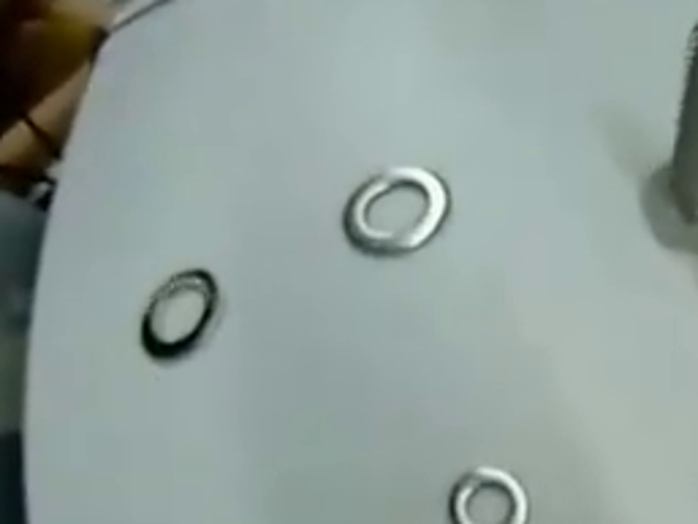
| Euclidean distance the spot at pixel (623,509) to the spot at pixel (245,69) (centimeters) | 25.8 |
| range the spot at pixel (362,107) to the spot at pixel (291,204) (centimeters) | 5.2 |
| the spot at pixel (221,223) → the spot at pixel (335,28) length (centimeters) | 12.5 |
